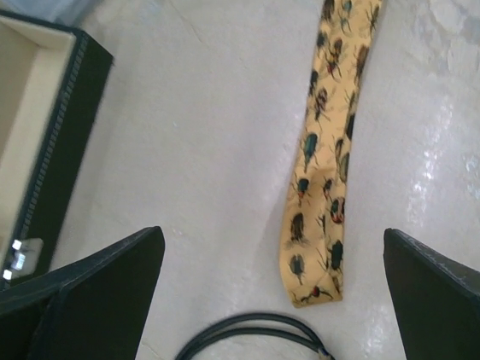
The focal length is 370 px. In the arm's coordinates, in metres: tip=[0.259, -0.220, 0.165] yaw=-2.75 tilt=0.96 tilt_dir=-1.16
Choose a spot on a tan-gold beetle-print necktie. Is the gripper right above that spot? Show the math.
Tan-gold beetle-print necktie: at (311, 234)
Where the gripper would land: (283, 229)
Offset right in the image ≈ 0.019 m
Offset up in the image ≈ -0.003 m
Image right, in the arm's axes = (cos(yaw), sin(yaw)) = (cos(-2.75), sin(-2.75)) = (-0.924, -0.382)
Image up, in the arm's axes = (-sin(yaw), cos(yaw)) = (0.382, -0.924)
Move = offset right * image right + offset up * image up = 0.019 * (-0.924, -0.382) + (-0.003) * (0.382, -0.924) = (-0.019, -0.004) m
Goal = tip + move = (0.259, -0.220) + (-0.019, -0.004) = (0.240, -0.224) m
Distance to move = sqrt((-0.019)^2 + (-0.004)^2) = 0.019 m
Lined up (within 0.02 m)? 0.019 < 0.02, so yes
